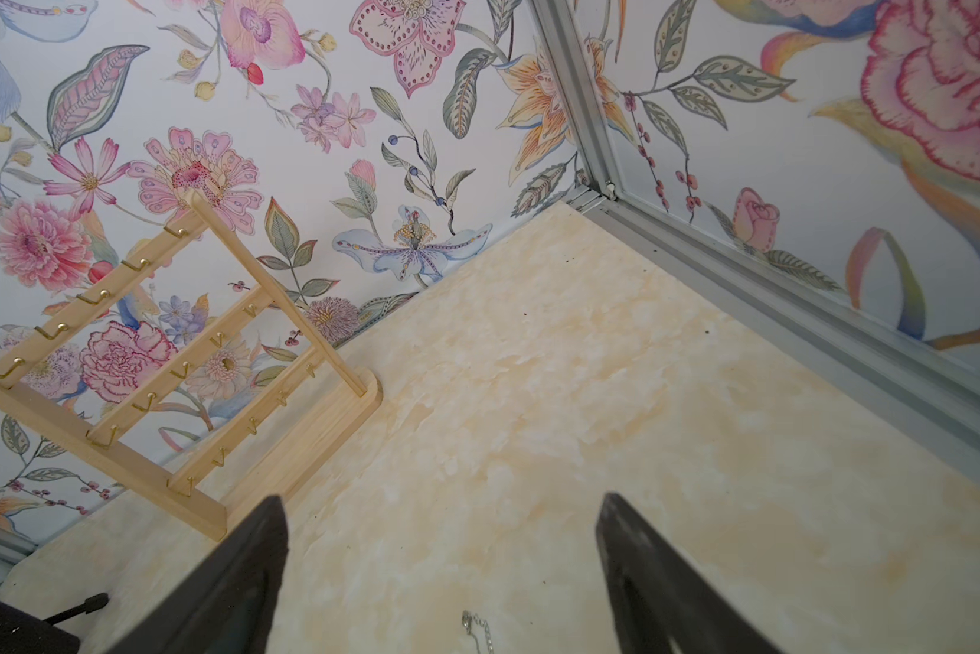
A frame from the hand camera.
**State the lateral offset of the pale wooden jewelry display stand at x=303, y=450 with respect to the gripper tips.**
Just about 16.9 cm left.

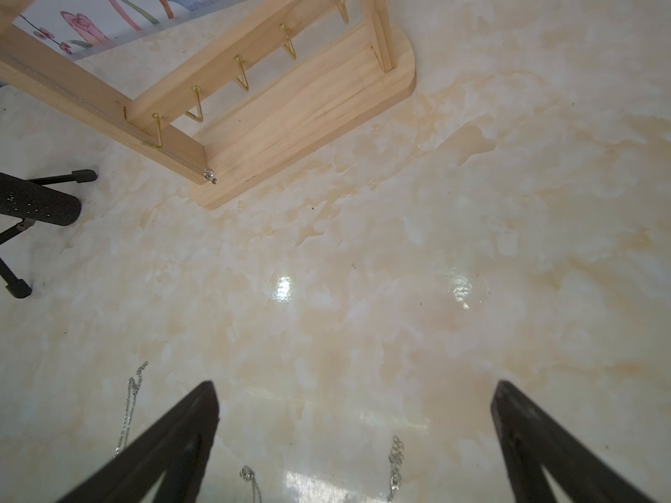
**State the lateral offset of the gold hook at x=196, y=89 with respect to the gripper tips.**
Just about 11.9 cm left.

